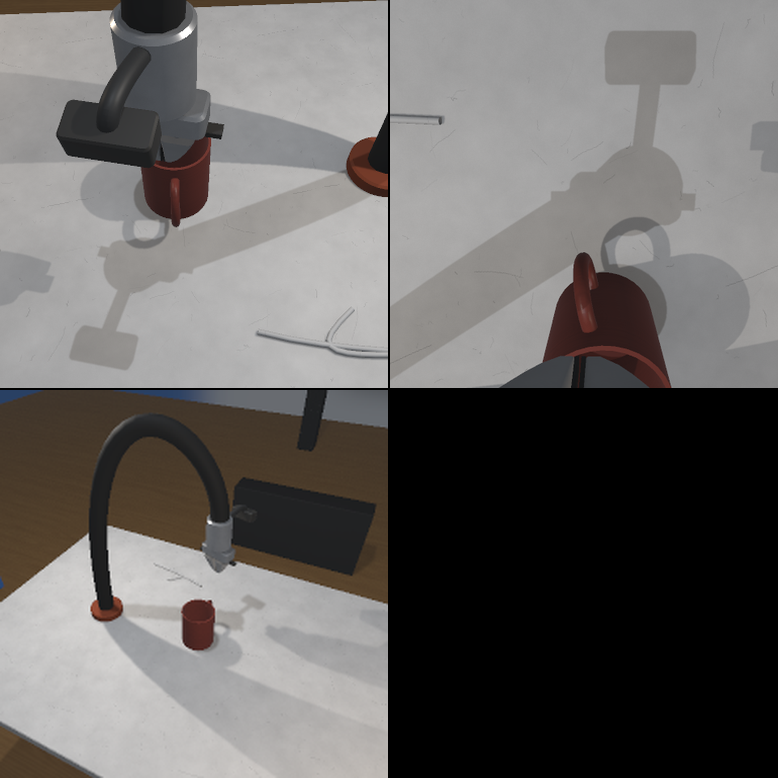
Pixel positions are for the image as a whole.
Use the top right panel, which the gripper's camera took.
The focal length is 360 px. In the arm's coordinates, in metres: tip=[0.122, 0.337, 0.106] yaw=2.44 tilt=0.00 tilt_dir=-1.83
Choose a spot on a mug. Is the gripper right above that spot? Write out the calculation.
Mug: at (612, 324)
Spot straight below the gripper: (592, 226)
Error right in the image ≈ 0.015 m
Error up in the image ≈ -0.041 m
Image right, in the arm's axes = (cos(yaw), sin(yaw)) = (cos(2.44), sin(2.44)) = (-0.764, 0.645)
Image up, in the arm's axes = (-sin(yaw), cos(yaw)) = (-0.645, -0.764)
Move = error right · image right + error up · image up = 0.015 · (-0.764, 0.645) + (-0.041) · (-0.645, -0.764) = (0.015, 0.041) m
New position = tip + move = (0.122, 0.337) + (0.015, 0.041) = (0.137, 0.378) m
Length of the move = √(0.015² + 0.041²) = 0.044 m
Lined up (within 0.02 m)? 0.044 ≥ 0.02, so no
